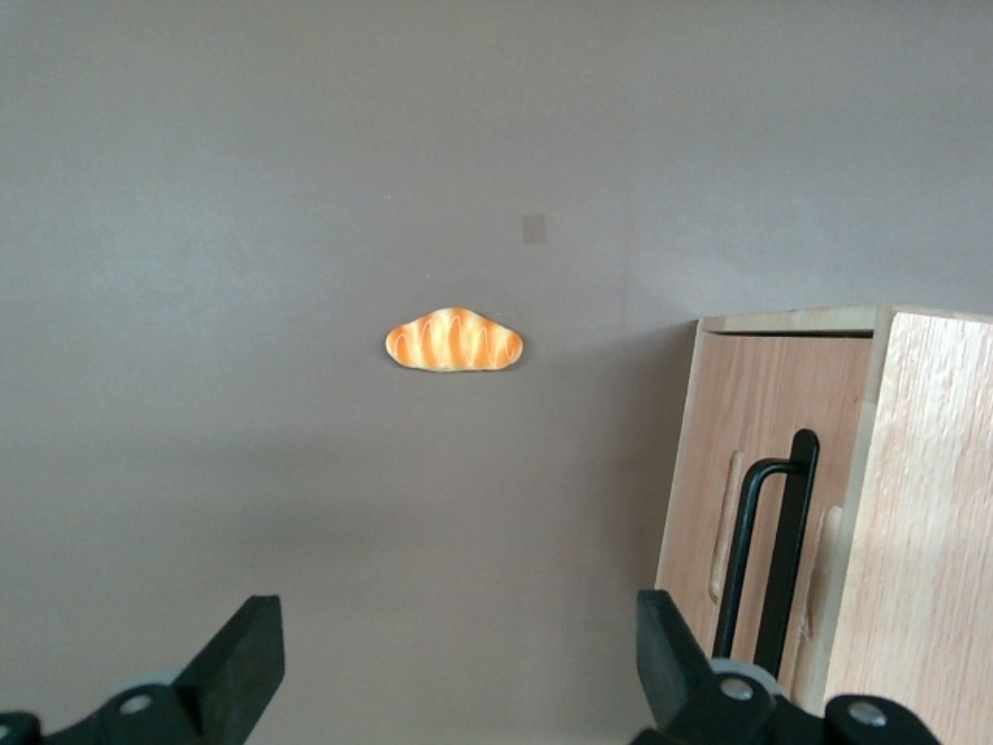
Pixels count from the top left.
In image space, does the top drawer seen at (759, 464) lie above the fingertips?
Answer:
Yes.
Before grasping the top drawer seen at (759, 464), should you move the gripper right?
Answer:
yes
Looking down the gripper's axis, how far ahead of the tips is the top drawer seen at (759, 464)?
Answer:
Approximately 0.196 m.
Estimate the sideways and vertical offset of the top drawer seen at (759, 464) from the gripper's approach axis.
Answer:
Right 0.170 m, down 0.031 m.
